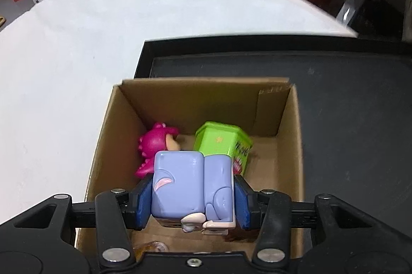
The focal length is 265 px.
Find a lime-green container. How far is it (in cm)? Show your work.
Pixel: (222, 143)
Endpoints: (198, 128), (248, 157)
Apparent span = √((248 − 198)² + (157 − 128)²) = 58 px
Real span ≈ 5.1 cm
Distance from the camera = focal length × real span ÷ apparent span = 265 × 5.1 ÷ 58 = 23.3 cm
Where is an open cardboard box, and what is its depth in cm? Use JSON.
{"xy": [208, 99], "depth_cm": 21.7}
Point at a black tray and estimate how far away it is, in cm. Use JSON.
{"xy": [364, 113], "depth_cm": 26.3}
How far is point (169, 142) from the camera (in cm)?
24.2
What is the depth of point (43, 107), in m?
0.35
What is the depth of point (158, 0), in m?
0.43
